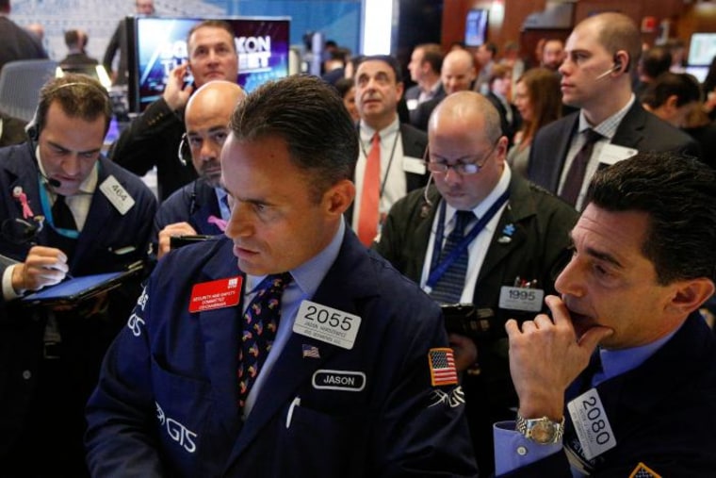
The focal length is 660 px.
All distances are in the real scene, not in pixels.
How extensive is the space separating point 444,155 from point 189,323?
1185mm

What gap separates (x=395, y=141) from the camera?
3.37m

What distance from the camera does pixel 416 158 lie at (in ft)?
10.8

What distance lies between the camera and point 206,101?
7.41 feet

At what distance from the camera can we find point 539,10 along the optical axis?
12.1 metres

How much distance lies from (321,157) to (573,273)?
0.57 m

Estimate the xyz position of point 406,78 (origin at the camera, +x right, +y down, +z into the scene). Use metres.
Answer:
(0.66, -2.17, 8.99)

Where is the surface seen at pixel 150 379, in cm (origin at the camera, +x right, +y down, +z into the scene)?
(-45, 30, 143)

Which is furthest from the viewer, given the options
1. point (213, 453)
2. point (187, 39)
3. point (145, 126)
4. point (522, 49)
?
point (522, 49)

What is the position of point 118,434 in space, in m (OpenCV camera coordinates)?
(-0.50, 0.40, 1.37)

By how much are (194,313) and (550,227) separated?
130cm

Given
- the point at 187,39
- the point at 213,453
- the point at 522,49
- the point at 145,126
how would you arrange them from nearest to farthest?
the point at 213,453 → the point at 145,126 → the point at 187,39 → the point at 522,49

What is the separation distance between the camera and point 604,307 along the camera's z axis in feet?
4.36

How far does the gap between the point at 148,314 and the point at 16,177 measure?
1.11m

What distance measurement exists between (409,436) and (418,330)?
0.66 ft

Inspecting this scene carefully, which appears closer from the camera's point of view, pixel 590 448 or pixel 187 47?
pixel 590 448

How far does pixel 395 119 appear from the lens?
344 centimetres

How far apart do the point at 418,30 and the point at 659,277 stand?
9588 millimetres

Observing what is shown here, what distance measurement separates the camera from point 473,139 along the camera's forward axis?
2.23m

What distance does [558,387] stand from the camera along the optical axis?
1.32 metres

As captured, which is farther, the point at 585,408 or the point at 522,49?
the point at 522,49

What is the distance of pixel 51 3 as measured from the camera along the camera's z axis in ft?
23.4

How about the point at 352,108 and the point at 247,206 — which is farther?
the point at 352,108
